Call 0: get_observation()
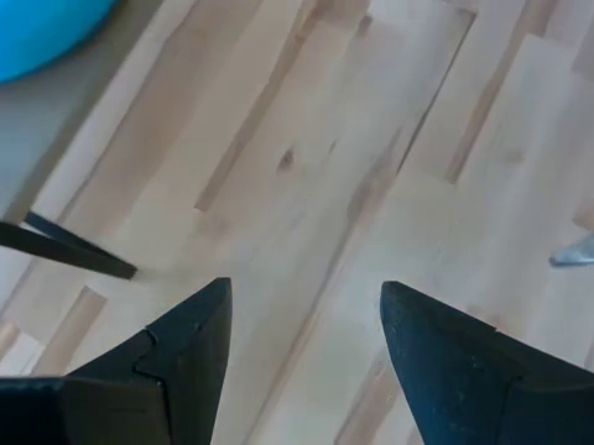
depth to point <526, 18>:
355 mm
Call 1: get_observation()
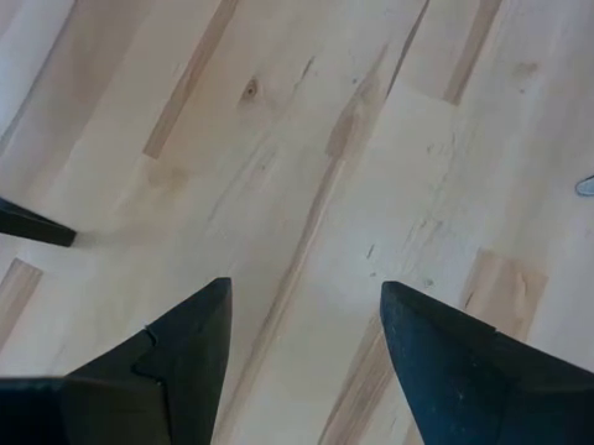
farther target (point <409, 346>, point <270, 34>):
point <270, 34>
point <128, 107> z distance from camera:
260 mm
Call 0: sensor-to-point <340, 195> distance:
319 mm
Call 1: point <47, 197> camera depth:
250 mm
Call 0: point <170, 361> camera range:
62 mm
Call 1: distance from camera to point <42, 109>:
259 mm
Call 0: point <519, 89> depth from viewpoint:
340 mm
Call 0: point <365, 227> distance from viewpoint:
313 mm
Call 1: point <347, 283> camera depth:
244 mm
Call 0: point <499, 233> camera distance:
312 mm
